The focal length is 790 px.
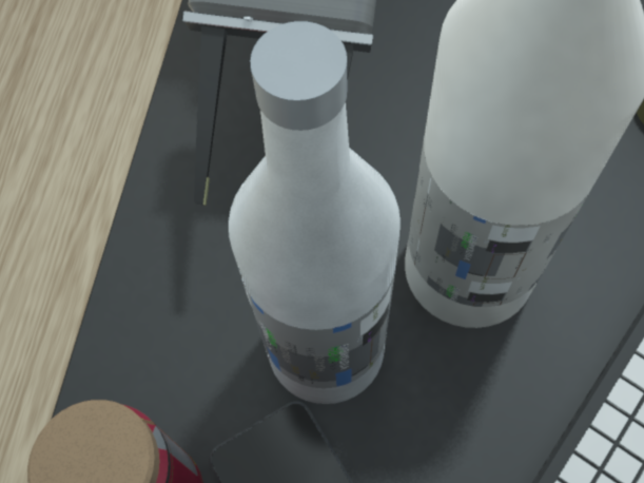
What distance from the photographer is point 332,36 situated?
0.822 feet

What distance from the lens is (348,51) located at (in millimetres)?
456

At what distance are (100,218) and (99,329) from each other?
894mm

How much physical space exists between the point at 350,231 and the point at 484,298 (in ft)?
0.603

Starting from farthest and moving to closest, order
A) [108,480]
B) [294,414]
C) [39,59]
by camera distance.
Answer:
[39,59] > [294,414] > [108,480]

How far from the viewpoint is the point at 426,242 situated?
45.3 centimetres

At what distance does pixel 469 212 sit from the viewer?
0.385 metres

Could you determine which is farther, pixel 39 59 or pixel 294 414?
pixel 39 59

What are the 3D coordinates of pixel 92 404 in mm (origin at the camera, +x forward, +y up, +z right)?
(378, -77, -109)

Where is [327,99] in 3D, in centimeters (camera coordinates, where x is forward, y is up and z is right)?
(24.6, 4.4, 0.2)

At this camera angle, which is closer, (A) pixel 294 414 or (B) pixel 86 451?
(B) pixel 86 451

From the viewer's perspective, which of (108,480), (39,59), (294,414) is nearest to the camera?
(108,480)

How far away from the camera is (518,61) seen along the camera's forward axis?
29.8 centimetres

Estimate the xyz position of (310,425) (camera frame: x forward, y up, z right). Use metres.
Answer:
(0.491, -0.114, -0.007)

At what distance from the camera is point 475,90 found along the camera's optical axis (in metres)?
0.314

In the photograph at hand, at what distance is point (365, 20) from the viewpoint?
0.447m

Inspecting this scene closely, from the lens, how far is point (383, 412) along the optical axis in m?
0.501

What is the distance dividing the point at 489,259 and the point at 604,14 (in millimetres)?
167

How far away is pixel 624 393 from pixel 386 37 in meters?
0.318

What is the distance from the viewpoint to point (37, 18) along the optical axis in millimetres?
1577

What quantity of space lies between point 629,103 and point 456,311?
21.6cm

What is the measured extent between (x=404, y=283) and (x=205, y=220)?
147 millimetres
